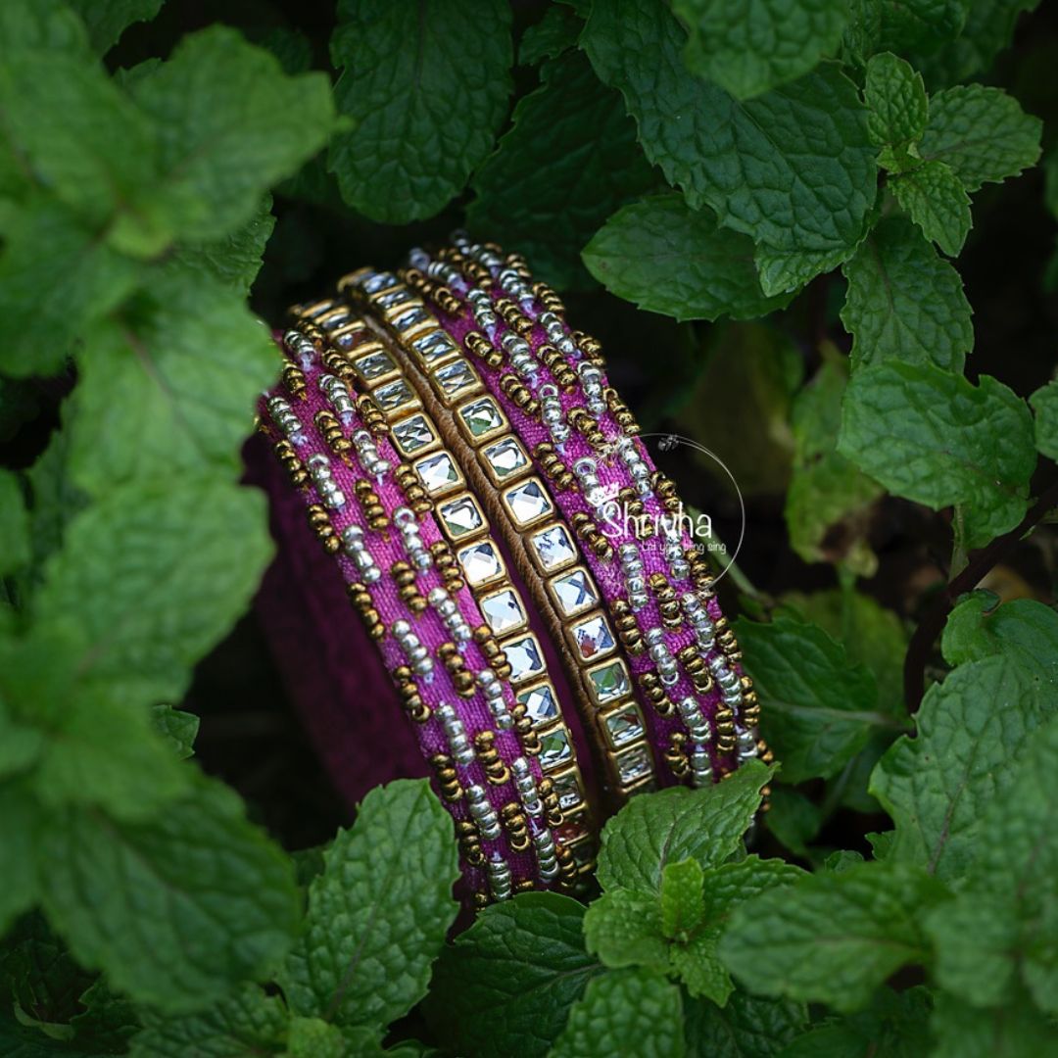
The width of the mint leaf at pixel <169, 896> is 2.4 centimeters.
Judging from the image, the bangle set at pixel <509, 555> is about 6.6 centimeters long.
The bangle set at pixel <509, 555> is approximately 3.8 centimeters in width.
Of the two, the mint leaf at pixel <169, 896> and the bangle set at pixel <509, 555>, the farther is the bangle set.
